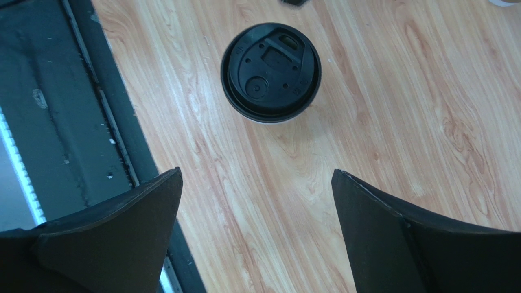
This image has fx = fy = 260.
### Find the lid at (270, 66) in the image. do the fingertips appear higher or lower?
Lower.

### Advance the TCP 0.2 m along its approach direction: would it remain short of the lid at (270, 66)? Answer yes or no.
No.

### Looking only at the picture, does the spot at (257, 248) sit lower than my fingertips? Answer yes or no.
Yes.

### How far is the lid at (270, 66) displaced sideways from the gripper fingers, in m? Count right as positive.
0.011

